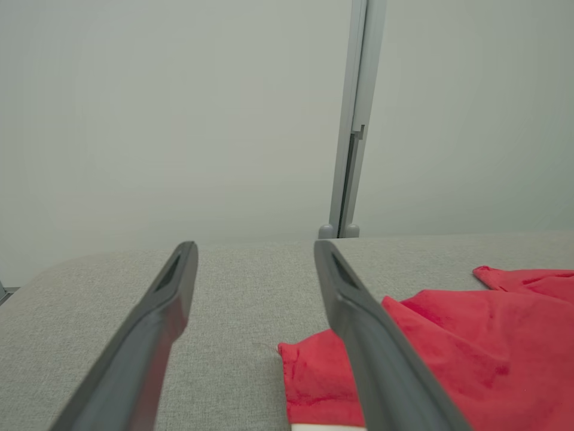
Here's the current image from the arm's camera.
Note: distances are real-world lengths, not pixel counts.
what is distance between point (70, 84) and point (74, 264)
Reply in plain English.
Point (70, 84) and point (74, 264) are 43.4 cm apart.
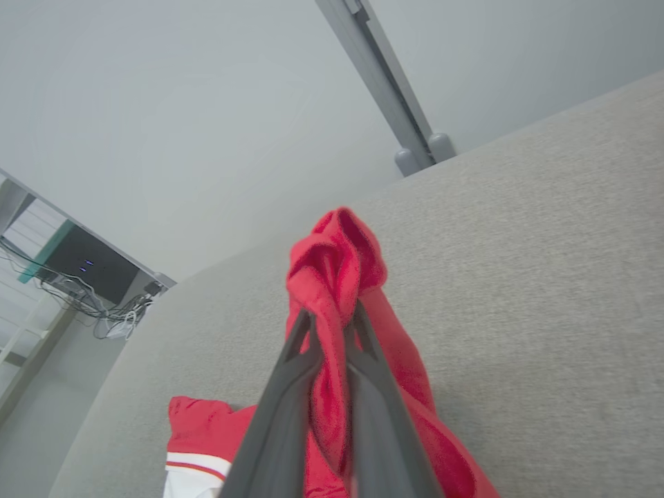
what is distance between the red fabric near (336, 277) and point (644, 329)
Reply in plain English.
The red fabric near (336, 277) and point (644, 329) are 18.0 cm apart.
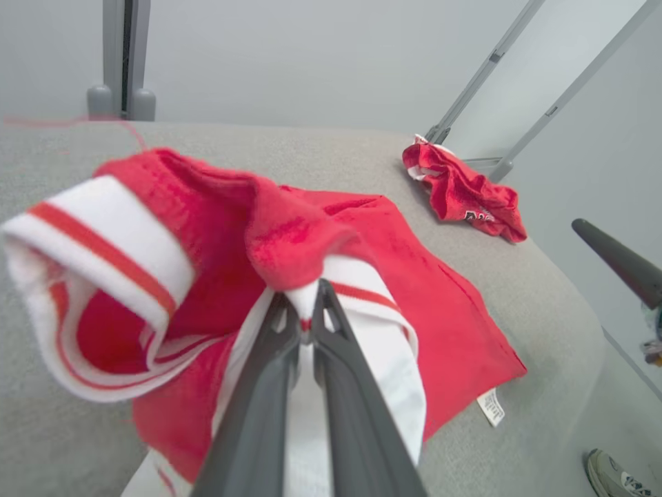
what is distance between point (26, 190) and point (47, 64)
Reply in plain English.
Point (26, 190) and point (47, 64) are 41.7 cm apart.
